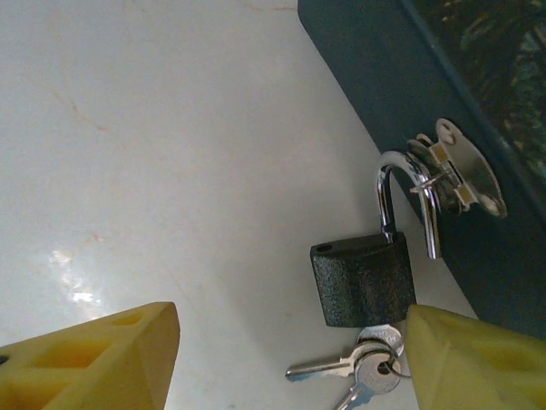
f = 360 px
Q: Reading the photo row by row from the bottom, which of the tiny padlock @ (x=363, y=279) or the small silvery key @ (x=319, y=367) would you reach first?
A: The small silvery key
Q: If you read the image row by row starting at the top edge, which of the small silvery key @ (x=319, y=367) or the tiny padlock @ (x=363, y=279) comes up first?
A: The tiny padlock
